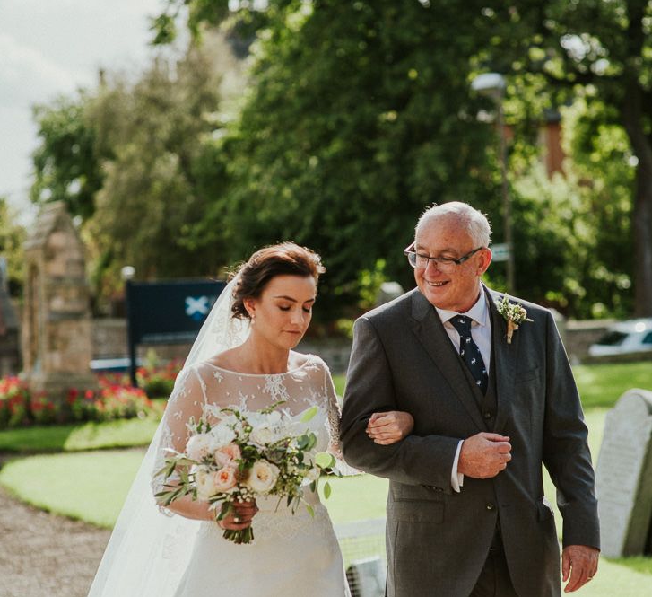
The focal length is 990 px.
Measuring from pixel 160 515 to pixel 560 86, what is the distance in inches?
933

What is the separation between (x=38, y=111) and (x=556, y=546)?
51.3m

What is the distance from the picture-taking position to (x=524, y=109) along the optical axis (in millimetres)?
29615

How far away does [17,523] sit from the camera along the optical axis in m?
10.1

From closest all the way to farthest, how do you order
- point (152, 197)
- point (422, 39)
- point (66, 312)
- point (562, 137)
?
1. point (66, 312)
2. point (422, 39)
3. point (152, 197)
4. point (562, 137)

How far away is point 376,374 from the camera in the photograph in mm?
3756

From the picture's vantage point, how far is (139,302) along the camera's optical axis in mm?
19889

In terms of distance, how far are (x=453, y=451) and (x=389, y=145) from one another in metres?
22.4

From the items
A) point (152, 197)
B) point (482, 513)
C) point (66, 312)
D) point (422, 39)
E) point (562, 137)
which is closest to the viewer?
point (482, 513)

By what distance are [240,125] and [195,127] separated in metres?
9.63

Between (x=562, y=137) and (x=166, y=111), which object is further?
(x=562, y=137)

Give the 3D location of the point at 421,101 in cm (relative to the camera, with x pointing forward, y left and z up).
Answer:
(2455, -237, 485)

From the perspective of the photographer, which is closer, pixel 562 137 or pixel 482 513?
pixel 482 513

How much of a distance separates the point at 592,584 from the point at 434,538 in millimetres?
3620

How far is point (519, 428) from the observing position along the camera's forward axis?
12.2 feet

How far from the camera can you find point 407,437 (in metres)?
3.63

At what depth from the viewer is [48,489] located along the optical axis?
39.0 ft

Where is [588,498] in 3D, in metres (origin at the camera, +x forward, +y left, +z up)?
(3.80, -1.00, -0.76)

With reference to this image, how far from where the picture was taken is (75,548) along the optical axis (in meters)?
8.83

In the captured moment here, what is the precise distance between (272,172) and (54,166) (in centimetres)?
2660

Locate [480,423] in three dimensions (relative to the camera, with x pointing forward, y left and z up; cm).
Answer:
(369, -57, -46)

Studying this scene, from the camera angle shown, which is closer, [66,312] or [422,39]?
[66,312]

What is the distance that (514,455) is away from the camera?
3721mm
